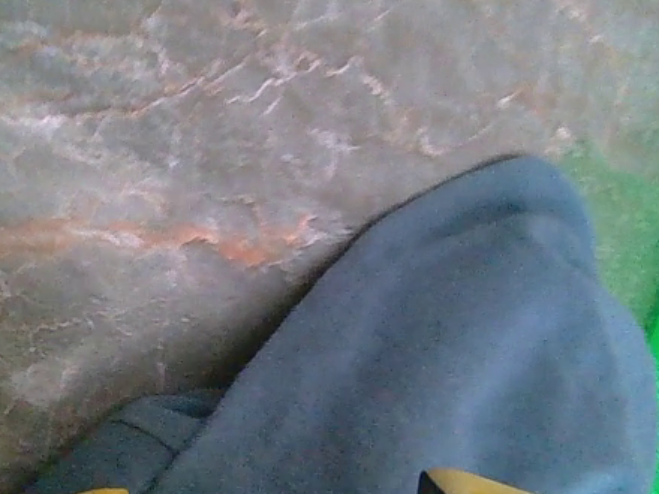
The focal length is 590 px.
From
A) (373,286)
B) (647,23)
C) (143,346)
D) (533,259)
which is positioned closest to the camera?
(143,346)

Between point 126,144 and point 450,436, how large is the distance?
0.088 m

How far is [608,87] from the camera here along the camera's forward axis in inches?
10.30

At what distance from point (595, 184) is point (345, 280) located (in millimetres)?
186

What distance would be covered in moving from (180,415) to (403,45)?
0.098 metres

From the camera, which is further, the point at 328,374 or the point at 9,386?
the point at 328,374

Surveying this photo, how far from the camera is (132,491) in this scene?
3.67 inches

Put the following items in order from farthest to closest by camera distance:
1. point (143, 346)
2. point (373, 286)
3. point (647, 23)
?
point (647, 23)
point (373, 286)
point (143, 346)

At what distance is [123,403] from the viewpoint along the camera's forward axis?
0.104 meters

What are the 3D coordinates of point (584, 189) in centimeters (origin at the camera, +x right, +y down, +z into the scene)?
(11.1, -2.5, 27.1)

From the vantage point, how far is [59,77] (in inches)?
3.22

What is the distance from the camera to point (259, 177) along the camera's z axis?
117mm

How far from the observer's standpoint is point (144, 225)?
0.099 metres

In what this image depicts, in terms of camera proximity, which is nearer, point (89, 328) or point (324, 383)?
point (89, 328)

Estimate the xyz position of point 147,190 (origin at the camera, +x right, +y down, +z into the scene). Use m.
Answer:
(-0.031, -0.009, 0.098)

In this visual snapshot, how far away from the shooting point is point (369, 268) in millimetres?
143

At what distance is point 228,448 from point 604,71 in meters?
0.224

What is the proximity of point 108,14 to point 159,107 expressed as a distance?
16 mm

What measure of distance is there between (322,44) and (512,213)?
88 mm

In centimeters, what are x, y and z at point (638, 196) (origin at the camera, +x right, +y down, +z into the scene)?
(16.8, -2.7, 34.3)

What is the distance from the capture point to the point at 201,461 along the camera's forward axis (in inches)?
3.97

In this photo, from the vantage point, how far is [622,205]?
1.063ft

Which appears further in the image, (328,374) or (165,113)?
(328,374)
